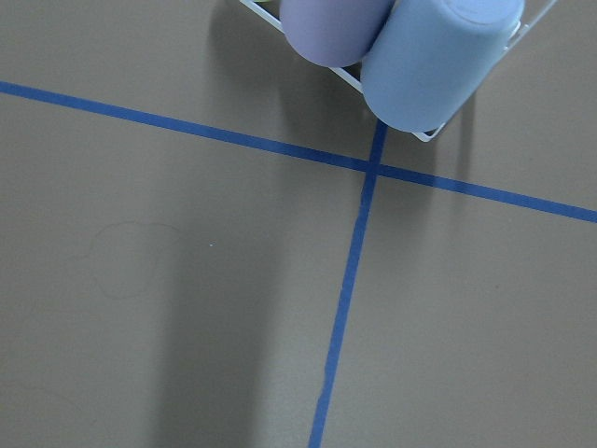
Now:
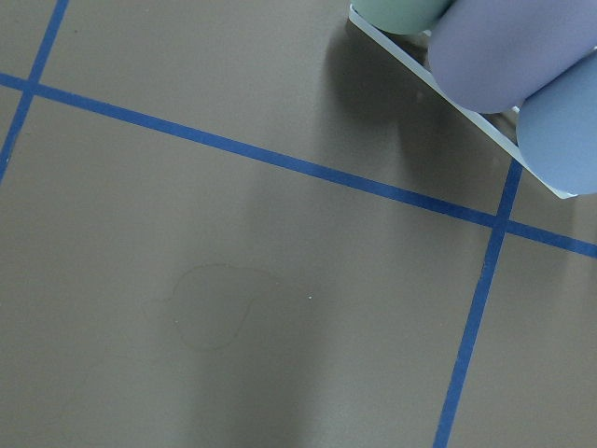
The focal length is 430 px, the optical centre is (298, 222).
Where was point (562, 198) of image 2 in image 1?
[424, 141]
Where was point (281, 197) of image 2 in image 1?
[179, 158]
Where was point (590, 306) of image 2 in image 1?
[454, 233]
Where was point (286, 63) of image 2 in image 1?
[175, 36]
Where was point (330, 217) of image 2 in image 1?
[224, 173]
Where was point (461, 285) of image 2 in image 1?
[342, 224]
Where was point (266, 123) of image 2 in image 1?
[160, 93]
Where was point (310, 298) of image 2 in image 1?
[211, 245]
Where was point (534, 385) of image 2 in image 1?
[408, 304]
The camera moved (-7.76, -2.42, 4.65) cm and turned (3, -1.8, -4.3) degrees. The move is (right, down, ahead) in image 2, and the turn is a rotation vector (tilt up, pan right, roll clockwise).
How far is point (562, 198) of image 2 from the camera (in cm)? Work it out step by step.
Same point in image 1: (424, 141)
Lens distortion: small
Corrected for the turn = (424, 141) rotated by (-3, 1.8, 4.3) degrees = (443, 174)
Parallax in x = 443 - 562 = -119 px
Pixels from centre = 443 - 298 = 145 px
Depth = (focal length × move right - pixels from centre × move ahead) / parallax = (430 × (-7.76) - 145 × 4.65) / (-119) = (-3336.8 - 674.25) / (-119) = -4011.05 / (-119) = 33.7 cm
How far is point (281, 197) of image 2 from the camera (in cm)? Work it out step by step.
Same point in image 1: (179, 158)
Lens distortion: small
Corrected for the turn = (179, 158) rotated by (-3, 1.8, 4.3) degrees = (198, 173)
Parallax in x = 198 - 281 = -83 px
Pixels from centre = 198 - 298 = -100 px
Depth = (focal length × move right - pixels from centre × move ahead) / parallax = (430 × (-7.76) - (-100) × 4.65) / (-83) = (-3336.8 - (-465)) / (-83) = -2871.8 / (-83) = 34.6 cm
